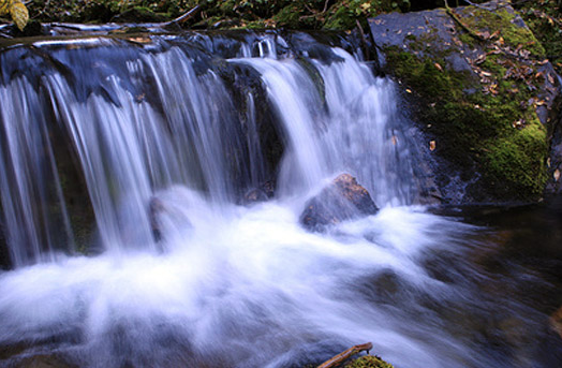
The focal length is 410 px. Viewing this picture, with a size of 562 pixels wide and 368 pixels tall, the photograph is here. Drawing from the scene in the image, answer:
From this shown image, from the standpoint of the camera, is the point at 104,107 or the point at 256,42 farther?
the point at 256,42

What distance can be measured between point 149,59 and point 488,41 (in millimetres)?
4701

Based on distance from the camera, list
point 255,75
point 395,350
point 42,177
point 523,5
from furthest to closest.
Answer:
1. point 523,5
2. point 255,75
3. point 42,177
4. point 395,350

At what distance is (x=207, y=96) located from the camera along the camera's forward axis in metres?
4.82

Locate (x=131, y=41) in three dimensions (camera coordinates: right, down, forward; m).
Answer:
(-1.71, -1.64, 4.74)

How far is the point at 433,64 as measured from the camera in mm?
5598

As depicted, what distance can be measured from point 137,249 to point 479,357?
10.4 ft

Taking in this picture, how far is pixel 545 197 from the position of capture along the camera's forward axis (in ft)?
16.3

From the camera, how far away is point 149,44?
4765 mm

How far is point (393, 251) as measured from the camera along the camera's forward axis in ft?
13.4

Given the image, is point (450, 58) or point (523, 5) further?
point (523, 5)

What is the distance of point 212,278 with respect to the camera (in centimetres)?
375

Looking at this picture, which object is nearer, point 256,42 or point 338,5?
point 256,42

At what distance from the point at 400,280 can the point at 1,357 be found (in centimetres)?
300

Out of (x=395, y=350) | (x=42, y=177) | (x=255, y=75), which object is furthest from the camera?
(x=255, y=75)

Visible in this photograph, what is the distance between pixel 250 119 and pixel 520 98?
3.58m

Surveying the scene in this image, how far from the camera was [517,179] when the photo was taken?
16.2ft

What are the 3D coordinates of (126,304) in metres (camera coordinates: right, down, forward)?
(-1.24, 0.97, 3.37)

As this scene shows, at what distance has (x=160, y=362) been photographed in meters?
2.70

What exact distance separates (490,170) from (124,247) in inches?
170

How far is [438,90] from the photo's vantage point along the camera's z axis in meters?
5.44

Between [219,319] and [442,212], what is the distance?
9.75 feet

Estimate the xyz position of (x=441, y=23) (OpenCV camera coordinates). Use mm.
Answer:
(2433, -2440, 6082)
